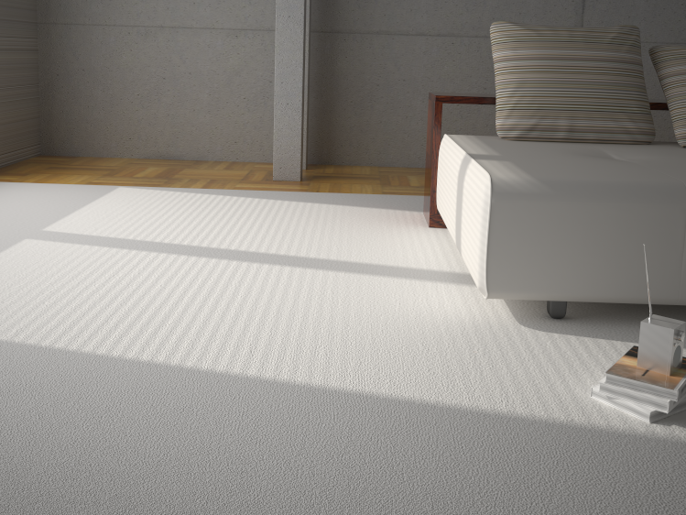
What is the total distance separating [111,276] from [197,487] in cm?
171

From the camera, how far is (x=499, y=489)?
180cm

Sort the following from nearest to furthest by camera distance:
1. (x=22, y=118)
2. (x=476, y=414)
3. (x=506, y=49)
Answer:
(x=476, y=414)
(x=506, y=49)
(x=22, y=118)

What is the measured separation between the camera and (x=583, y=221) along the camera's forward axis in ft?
9.04

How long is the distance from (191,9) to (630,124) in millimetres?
3897

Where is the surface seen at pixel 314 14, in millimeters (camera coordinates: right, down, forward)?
(-232, -1972, 6427)

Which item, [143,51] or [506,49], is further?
[143,51]

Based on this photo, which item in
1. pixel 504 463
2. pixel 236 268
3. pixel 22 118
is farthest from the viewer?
pixel 22 118

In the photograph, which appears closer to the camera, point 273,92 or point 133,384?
point 133,384

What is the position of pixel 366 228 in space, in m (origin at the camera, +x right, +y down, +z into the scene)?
(0.13, -0.16, 4.33)

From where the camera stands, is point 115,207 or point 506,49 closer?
point 506,49

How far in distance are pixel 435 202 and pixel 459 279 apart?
1027mm

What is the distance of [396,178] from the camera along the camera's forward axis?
611 centimetres

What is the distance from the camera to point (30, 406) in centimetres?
213

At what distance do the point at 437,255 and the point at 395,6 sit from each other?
3284mm

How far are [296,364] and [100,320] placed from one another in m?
0.77

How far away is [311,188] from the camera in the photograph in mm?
5545

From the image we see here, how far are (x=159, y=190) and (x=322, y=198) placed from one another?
1077mm

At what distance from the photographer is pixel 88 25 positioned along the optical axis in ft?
21.3

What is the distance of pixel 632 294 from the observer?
2.82 m

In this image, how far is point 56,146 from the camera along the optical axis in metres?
6.74

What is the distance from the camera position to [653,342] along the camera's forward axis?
220 cm

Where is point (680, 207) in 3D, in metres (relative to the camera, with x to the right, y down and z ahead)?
(1.15, -0.17, 2.74)
